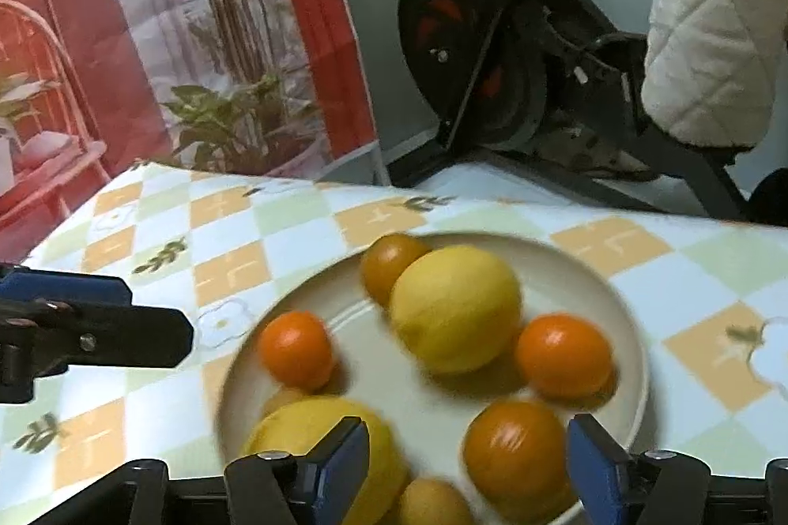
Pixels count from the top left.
Q: Which sits in front relative to the camera, the small yellow fruit @ (x=435, y=512) or the beige plate @ (x=431, y=416)?
A: The small yellow fruit.
Q: What is the direct line distance between the beige plate @ (x=431, y=416) and the orange @ (x=563, y=352)?
A: Approx. 6.7 centimetres.
Q: Set the gripper width for the orange @ (x=563, y=352): how wide is it?
A: Approx. 4.2 centimetres.
Q: From the exercise bike @ (x=505, y=42), how far is the small yellow fruit @ (x=435, y=512)?
A: Approx. 104.9 centimetres.
Q: Depth estimate for the orange @ (x=563, y=352), please.
A: Approx. 24.2 centimetres.
